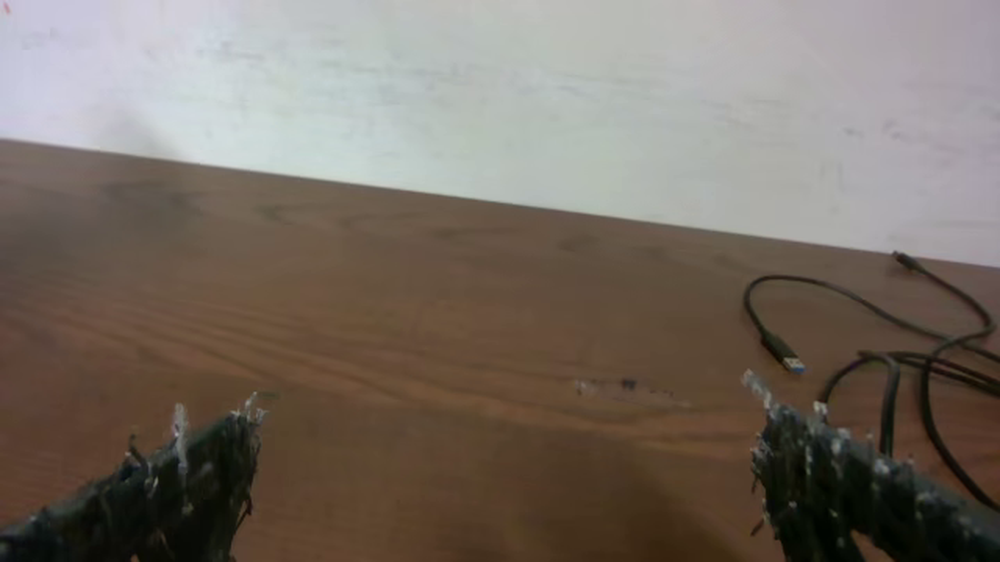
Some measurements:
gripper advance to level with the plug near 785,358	263 millimetres
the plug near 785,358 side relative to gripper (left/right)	right
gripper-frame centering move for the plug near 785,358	225 millimetres right, then 150 millimetres down
